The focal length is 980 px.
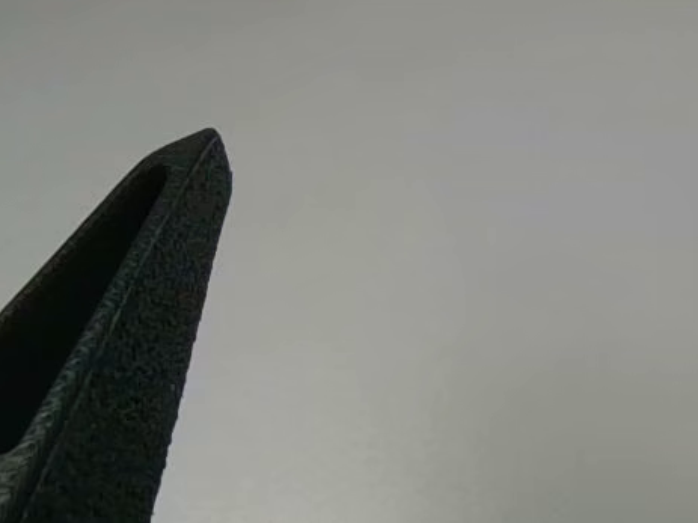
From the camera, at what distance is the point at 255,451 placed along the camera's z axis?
10.32 inches

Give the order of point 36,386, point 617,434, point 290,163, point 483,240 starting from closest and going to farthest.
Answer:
1. point 36,386
2. point 617,434
3. point 483,240
4. point 290,163

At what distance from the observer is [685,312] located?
261mm

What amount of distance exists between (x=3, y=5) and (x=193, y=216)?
1.278 feet

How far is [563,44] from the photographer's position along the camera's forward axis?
0.362 metres

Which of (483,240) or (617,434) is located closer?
(617,434)

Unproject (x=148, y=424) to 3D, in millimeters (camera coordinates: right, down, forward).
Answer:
(-19, 16, 101)

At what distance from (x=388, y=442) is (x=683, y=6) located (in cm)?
22.1

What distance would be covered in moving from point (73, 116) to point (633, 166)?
21.1cm

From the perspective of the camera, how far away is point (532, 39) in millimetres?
369

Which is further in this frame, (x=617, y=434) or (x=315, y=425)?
(x=315, y=425)

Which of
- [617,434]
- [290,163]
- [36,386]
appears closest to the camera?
[36,386]

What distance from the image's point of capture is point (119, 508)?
0.309 feet

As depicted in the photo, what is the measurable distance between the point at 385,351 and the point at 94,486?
0.621ft

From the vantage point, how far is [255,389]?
0.277 metres

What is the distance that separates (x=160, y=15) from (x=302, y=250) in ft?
0.564

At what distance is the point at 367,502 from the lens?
244 mm

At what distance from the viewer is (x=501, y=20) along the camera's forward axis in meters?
0.381

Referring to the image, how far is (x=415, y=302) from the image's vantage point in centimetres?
28.6

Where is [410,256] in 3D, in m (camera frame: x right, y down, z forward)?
(0.020, -0.002, 0.299)

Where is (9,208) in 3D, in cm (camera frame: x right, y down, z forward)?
(-11.1, -1.9, 35.4)

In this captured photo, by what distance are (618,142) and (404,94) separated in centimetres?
8.4

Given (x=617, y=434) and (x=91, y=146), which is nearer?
(x=617, y=434)
